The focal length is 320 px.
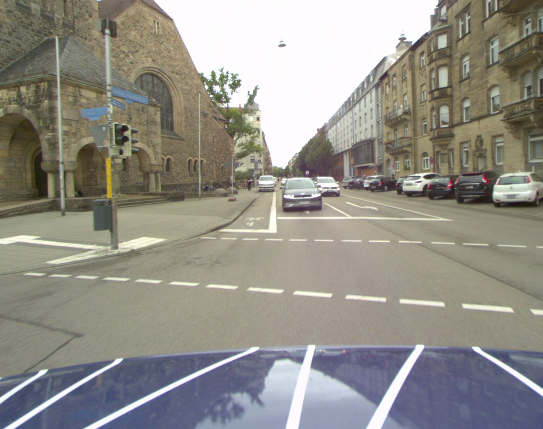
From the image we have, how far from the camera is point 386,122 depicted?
39.2m

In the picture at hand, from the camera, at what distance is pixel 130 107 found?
9066mm

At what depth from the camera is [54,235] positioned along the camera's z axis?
38.8ft

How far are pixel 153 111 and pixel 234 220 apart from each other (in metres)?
13.1

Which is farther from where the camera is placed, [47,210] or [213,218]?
[47,210]

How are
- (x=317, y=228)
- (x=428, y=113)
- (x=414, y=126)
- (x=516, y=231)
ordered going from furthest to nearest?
(x=414, y=126) → (x=428, y=113) → (x=317, y=228) → (x=516, y=231)

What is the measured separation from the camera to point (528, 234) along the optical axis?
8.10m

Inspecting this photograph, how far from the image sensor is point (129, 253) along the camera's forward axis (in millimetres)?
9008

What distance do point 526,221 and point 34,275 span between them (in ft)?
46.3

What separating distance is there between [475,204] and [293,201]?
9946 mm

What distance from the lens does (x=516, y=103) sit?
18580 millimetres

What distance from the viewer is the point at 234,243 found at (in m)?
9.45

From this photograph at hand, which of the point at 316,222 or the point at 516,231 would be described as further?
the point at 316,222

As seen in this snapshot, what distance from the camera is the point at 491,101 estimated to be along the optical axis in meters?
21.2

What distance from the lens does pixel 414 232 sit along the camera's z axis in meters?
9.21

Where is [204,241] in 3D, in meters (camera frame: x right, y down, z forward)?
(-1.91, 0.76, 10.10)

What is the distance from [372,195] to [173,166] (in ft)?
67.2

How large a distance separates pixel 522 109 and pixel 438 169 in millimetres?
12871

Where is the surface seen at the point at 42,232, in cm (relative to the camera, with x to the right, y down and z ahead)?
(-773, 53, 1235)

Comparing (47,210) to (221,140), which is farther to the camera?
(221,140)

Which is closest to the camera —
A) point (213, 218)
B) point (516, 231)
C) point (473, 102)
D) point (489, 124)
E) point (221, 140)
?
point (516, 231)

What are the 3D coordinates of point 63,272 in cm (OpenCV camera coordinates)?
(-431, 118, 763)

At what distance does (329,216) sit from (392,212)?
325cm
